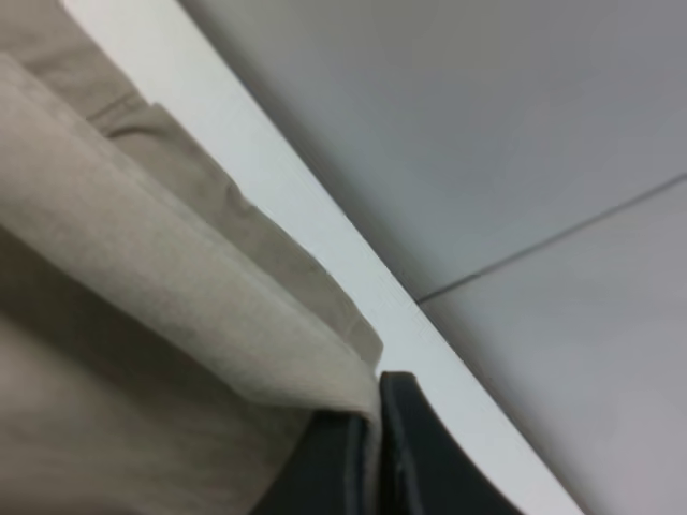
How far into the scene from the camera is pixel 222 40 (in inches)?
15.04

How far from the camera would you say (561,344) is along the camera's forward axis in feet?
1.194

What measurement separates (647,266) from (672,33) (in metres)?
0.108

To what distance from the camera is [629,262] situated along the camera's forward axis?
31.0cm

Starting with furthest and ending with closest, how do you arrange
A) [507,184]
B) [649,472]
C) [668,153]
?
[649,472], [507,184], [668,153]

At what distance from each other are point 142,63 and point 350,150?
11.9 centimetres

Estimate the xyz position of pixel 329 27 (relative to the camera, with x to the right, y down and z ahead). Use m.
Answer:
(-0.009, -0.118, 0.335)

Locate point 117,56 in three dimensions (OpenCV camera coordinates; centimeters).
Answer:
(-11.3, -10.0, 32.7)

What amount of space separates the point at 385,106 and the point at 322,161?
0.064 metres

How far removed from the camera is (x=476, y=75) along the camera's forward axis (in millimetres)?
302

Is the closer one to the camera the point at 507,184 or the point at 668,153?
the point at 668,153

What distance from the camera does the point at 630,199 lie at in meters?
0.292

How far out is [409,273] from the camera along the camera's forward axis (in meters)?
0.402

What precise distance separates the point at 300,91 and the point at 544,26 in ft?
0.486

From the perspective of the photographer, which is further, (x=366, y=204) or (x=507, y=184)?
(x=366, y=204)

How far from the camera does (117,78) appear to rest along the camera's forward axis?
1.037ft

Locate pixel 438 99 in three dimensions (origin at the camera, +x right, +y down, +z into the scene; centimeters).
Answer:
(4.5, -7.8, 32.1)

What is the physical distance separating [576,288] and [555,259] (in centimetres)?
1.9

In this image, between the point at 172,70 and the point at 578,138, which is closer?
the point at 578,138

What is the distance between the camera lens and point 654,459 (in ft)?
1.222

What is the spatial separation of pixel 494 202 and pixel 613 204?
2.33 inches

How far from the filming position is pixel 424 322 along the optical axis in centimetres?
39.3

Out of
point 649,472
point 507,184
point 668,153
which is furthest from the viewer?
point 649,472
